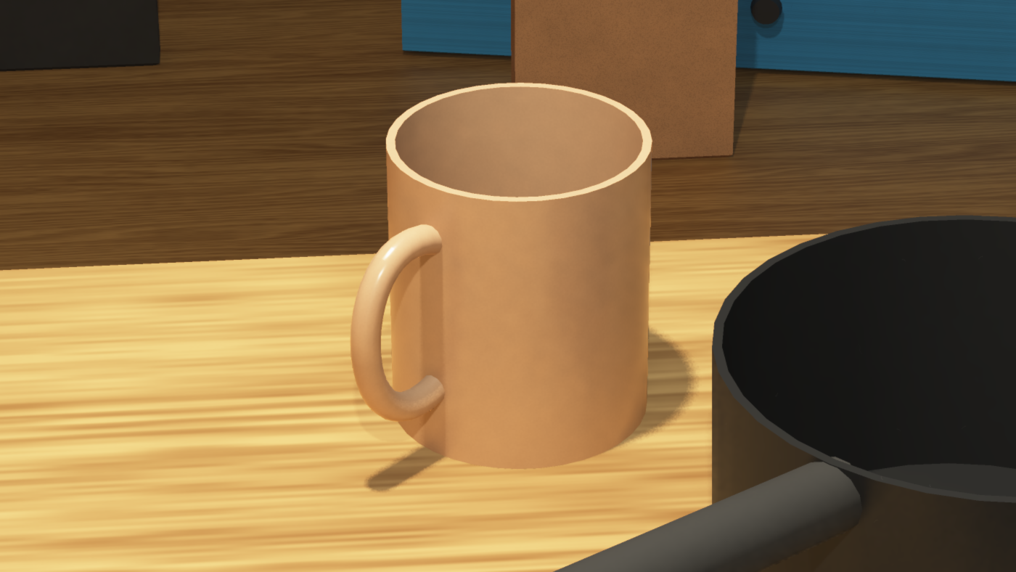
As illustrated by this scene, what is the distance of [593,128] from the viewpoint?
42.41 inches

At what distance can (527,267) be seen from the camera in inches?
40.03

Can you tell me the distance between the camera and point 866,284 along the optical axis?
101.0 cm

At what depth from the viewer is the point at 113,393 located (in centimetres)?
109.9

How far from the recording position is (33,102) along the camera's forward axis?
9.003 feet

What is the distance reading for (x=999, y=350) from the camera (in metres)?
1.03

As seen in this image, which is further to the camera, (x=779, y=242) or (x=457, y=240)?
(x=779, y=242)

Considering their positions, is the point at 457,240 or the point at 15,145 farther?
the point at 15,145

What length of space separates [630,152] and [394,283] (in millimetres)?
92

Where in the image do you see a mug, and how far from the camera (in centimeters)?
[511,276], 101.8 centimeters

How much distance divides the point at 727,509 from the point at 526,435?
212 mm

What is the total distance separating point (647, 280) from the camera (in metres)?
1.06

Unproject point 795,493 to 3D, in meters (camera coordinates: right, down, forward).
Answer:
(0.079, 0.057, 0.860)

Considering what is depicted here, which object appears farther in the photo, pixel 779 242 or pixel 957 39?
pixel 957 39

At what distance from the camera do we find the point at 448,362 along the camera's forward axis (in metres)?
1.04

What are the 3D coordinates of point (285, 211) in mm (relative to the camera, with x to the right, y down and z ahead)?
(-182, -61, 2563)

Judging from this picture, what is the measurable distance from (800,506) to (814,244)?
15.4cm

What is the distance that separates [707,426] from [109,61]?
1.79 m
